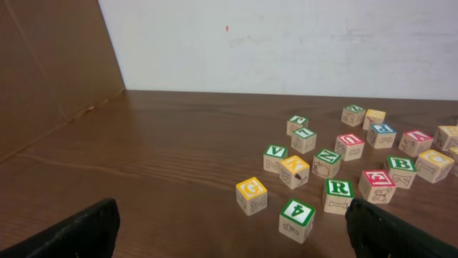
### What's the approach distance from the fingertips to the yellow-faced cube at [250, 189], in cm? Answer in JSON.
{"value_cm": 15.7}

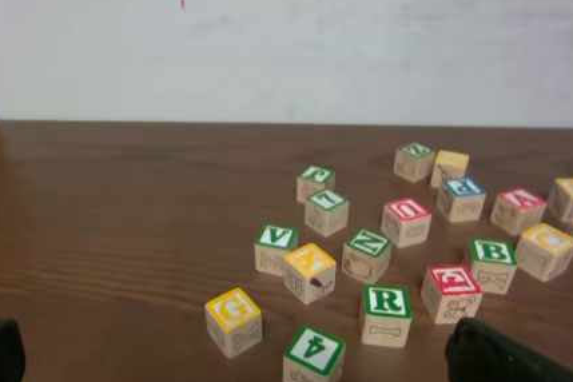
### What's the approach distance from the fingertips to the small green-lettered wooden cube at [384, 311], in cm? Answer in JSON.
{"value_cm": 15.6}

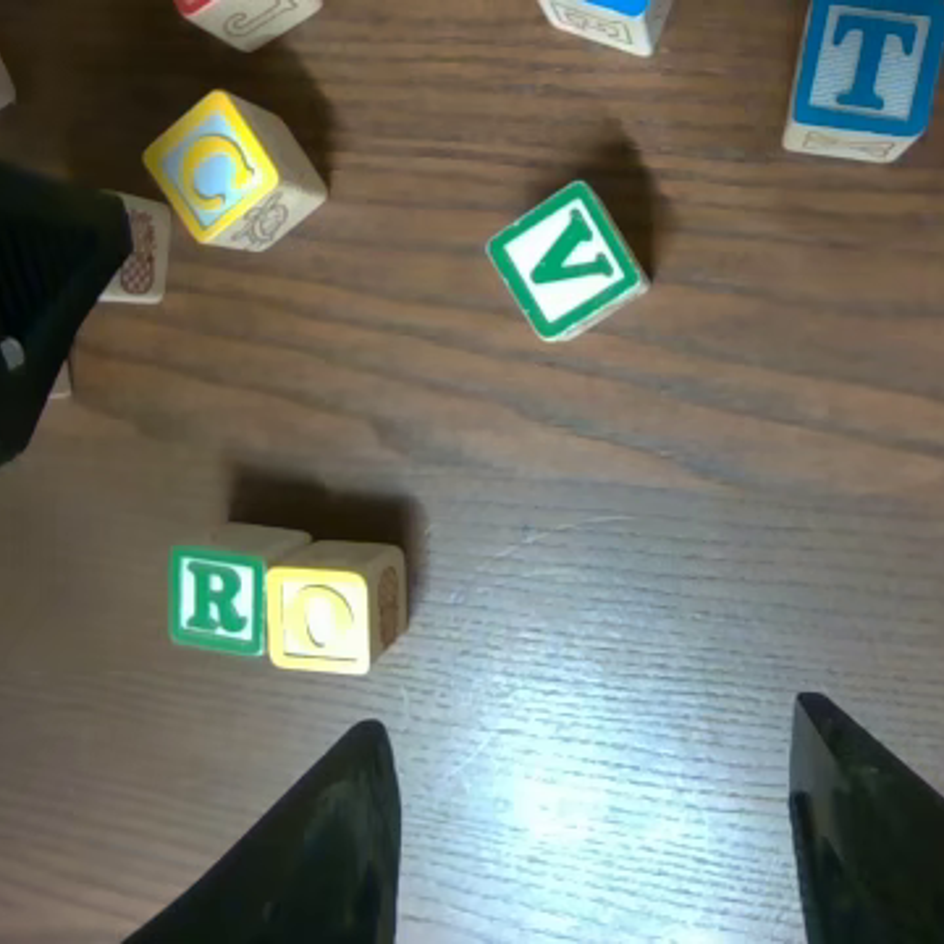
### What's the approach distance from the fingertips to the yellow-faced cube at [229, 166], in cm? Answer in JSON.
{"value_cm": 16.2}

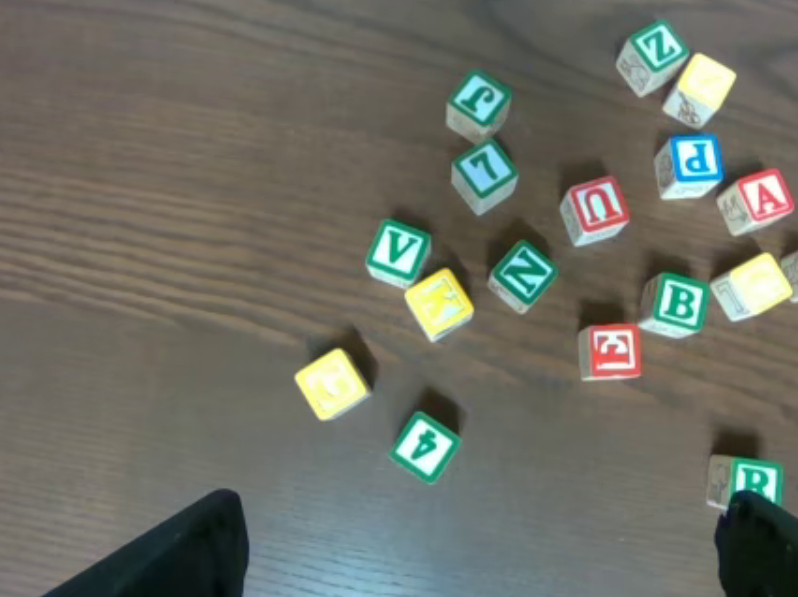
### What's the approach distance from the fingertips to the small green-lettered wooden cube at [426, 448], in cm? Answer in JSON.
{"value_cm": 19.7}

